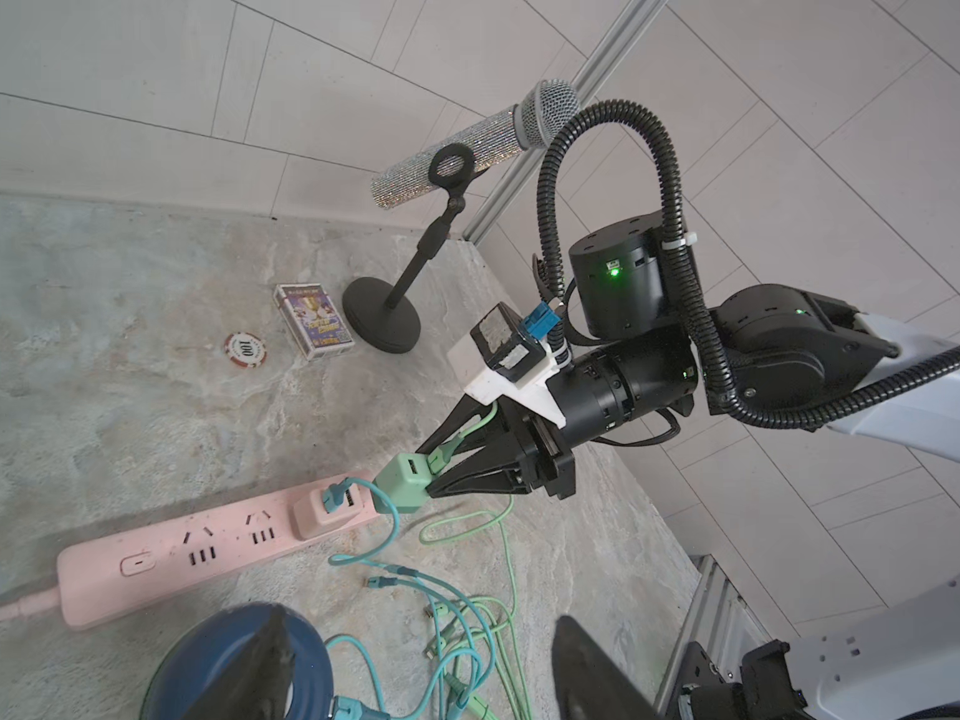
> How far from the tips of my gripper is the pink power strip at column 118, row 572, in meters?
0.248m
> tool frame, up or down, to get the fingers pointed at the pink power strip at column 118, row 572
down
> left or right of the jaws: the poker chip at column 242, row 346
left
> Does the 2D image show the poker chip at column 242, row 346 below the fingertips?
no
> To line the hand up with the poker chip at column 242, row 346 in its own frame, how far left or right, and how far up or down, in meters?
left by 0.178m; down by 0.061m
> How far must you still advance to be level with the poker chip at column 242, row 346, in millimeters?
326mm
